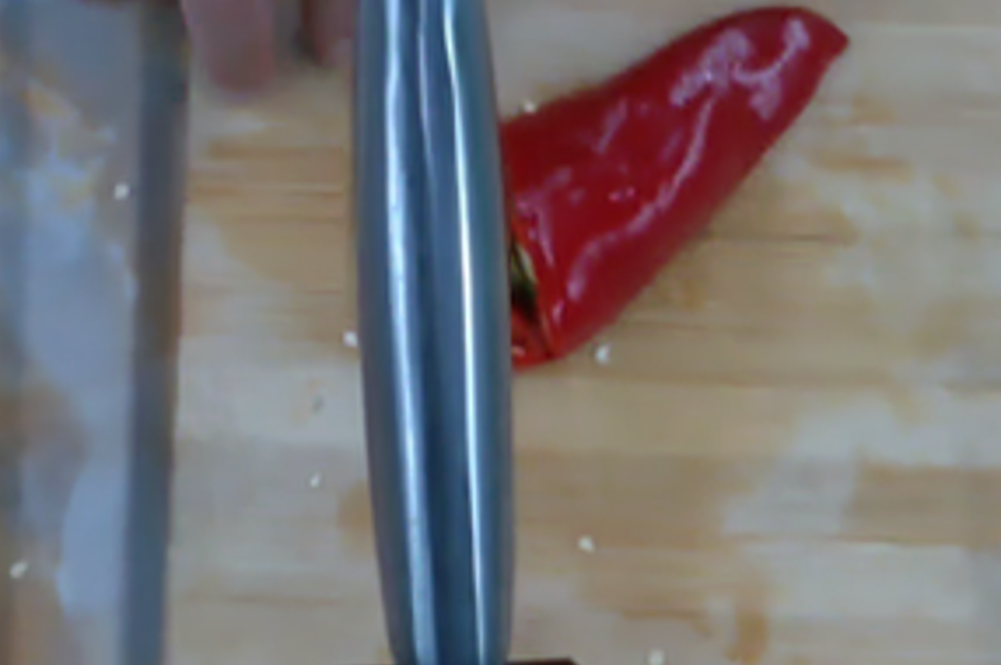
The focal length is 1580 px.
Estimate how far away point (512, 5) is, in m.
0.44
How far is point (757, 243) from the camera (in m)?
0.43
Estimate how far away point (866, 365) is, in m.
0.43
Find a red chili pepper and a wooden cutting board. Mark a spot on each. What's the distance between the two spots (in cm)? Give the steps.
Red chili pepper: at (631, 159), depth ≈ 40.5 cm
Wooden cutting board: at (971, 481), depth ≈ 42.4 cm
Offset in the image plane ≈ 12.6 cm
Depth offset = 42.4 - 40.5 = 1.9 cm
Straight-line distance = sqrt(offset in the image plane^2 + depth offset^2) = sqrt(12.6^2 + 1.9^2) = 12.7 cm
